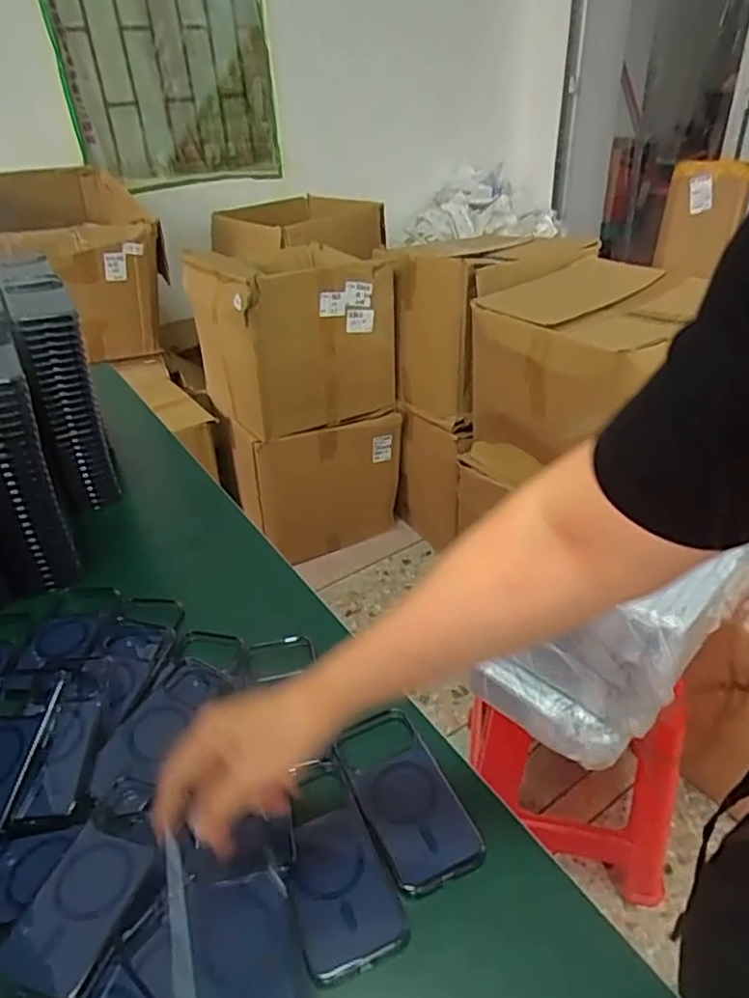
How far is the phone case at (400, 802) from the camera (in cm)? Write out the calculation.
Edges: (366, 718), (449, 879)
True size ≈ 14.8 cm
Size in pixels = sqrt((449 - 366)^2 + (879 - 718)^2) = 181 px
Focal length ≈ 640 px
Distance from the camera = focal length * true size / size in pixels = 640 * 14.8 / 181 = 52.3 cm
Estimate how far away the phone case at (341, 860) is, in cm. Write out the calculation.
Edges: (305, 775), (369, 966)
True size ≈ 15.2 cm
Size in pixels = sqrt((369 - 305)^2 + (966 - 775)^2) = 201 px
Distance from the camera = focal length * true size / size in pixels = 640 * 15.2 / 201 = 48.4 cm
